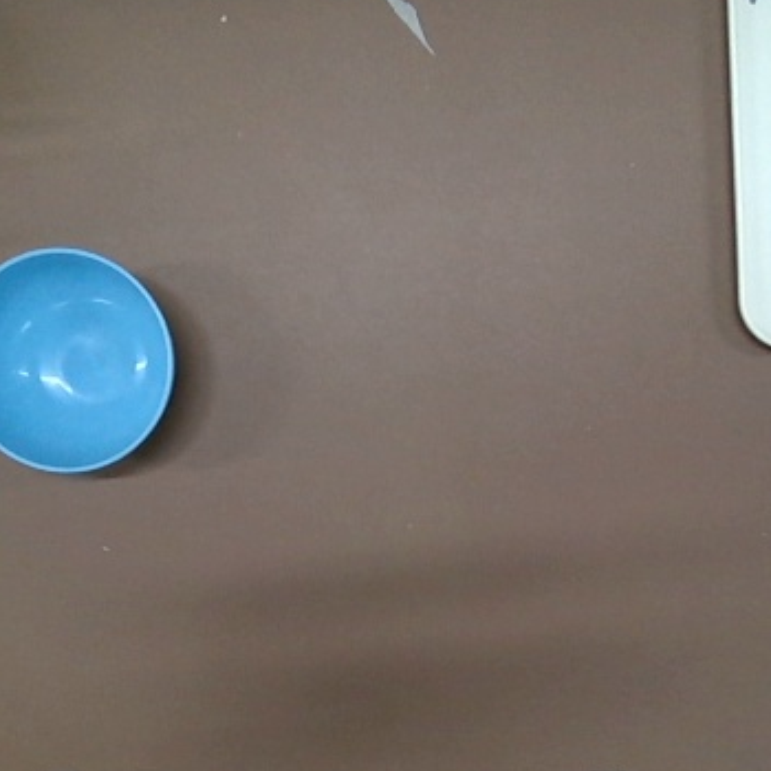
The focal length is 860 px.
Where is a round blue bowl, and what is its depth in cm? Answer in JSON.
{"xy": [60, 362], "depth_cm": 54.8}
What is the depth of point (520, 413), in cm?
55.7
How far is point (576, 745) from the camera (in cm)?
58.0
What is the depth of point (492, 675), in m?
0.58
